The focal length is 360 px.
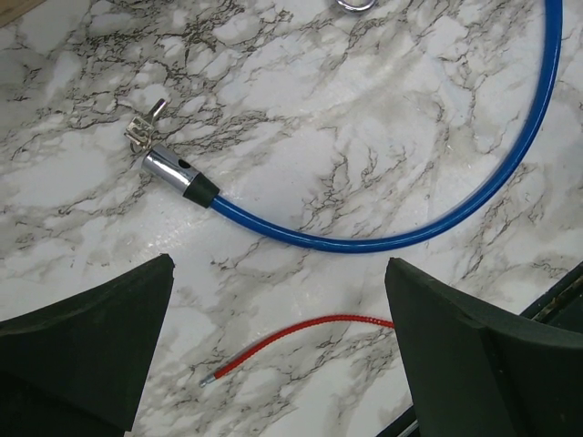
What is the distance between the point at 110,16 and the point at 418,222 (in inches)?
12.41

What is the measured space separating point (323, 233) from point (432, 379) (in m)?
0.22

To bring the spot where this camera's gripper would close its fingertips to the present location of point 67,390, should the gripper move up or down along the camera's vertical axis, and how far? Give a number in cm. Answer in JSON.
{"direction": "down", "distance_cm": 2.0}

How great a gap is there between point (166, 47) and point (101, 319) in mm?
268

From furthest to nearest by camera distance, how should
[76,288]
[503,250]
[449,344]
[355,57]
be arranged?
[503,250] > [355,57] > [76,288] > [449,344]

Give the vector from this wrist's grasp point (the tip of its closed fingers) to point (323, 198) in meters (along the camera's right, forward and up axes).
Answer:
(0.033, 0.166, 0.041)

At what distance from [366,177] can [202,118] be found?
5.93 inches

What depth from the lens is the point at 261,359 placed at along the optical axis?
0.31m

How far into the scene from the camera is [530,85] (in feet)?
1.11

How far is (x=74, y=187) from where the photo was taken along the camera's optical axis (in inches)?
11.32

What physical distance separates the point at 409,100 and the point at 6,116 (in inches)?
13.23

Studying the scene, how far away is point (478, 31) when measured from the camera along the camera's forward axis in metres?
0.33

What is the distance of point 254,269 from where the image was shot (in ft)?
1.01

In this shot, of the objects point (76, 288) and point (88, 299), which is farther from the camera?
point (76, 288)

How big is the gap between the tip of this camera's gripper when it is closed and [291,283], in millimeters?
168

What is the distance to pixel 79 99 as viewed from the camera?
28.6 cm

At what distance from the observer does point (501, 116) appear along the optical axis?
13.20 inches

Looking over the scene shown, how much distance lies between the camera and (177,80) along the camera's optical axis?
29.6cm

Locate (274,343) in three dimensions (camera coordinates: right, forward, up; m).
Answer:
(-0.017, 0.314, -0.106)

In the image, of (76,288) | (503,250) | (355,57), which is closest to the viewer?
(76,288)

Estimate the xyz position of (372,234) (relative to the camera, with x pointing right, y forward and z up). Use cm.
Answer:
(7.0, 32.2, -1.0)

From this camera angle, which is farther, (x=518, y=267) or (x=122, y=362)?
(x=518, y=267)

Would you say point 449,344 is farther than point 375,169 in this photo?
No

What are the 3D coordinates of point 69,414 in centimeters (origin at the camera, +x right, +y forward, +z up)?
(-5.2, 8.2, -4.5)

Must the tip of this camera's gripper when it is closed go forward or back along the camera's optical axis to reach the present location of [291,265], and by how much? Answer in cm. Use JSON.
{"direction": "forward", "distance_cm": 16.4}

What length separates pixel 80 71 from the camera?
0.28m

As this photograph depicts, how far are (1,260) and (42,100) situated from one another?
13.2 centimetres
